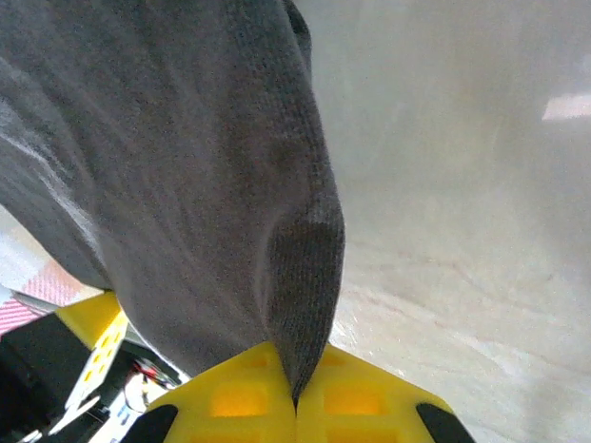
* **camera proximity point <280, 394> vs point <113, 276>:** point <280, 394>
* **camera proximity point <343, 398> vs point <11, 38>:** point <343, 398>
* **camera proximity point <240, 61> vs point <250, 202>:** point <240, 61>
